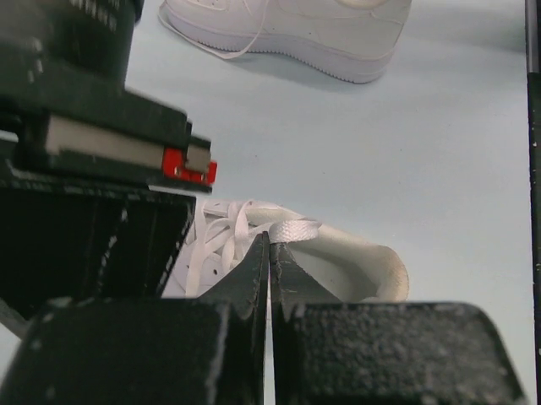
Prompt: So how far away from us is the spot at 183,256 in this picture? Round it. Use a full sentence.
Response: The distance between the lens and the spot at 183,256 is 0.23 m.

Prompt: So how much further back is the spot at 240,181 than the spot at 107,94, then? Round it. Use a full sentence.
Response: Along the optical axis, the spot at 240,181 lies beyond the spot at 107,94 by 0.26 m.

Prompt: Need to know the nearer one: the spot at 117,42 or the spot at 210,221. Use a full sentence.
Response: Depth-wise, of the spot at 117,42 and the spot at 210,221, the nearer is the spot at 117,42.

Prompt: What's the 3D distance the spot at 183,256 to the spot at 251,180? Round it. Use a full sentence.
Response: distance from the spot at 183,256 to the spot at 251,180 is roughly 0.13 m

